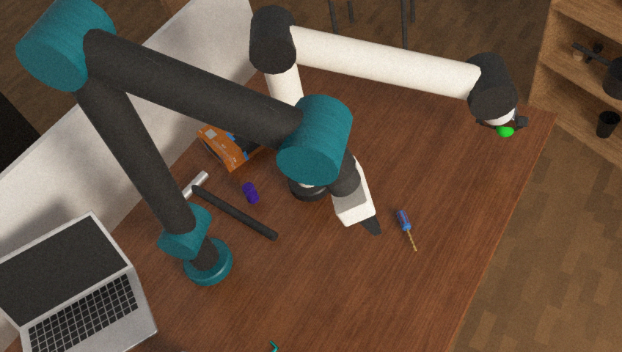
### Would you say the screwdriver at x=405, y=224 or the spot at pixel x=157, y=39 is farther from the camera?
The spot at pixel x=157, y=39

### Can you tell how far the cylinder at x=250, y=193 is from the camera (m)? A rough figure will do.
1.3 metres

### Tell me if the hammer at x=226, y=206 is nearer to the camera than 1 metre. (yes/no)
No

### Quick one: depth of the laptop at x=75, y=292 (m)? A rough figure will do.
1.2 metres

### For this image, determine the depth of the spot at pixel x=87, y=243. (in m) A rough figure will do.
1.2 metres

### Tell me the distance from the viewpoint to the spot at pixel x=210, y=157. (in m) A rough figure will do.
1.5 metres

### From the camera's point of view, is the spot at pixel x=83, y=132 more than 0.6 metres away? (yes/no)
Yes

